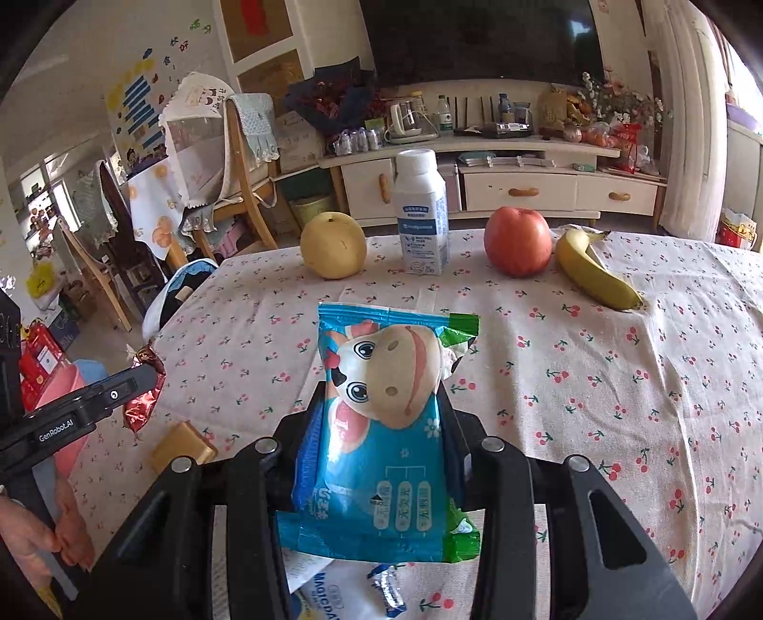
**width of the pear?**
roughly 8.1 centimeters

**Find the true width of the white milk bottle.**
My estimate is 5.3 centimeters.

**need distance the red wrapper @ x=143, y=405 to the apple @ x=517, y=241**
Looks like 34.7 centimeters.

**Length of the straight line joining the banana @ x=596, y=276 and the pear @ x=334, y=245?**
Straight line: 28.1 centimeters.

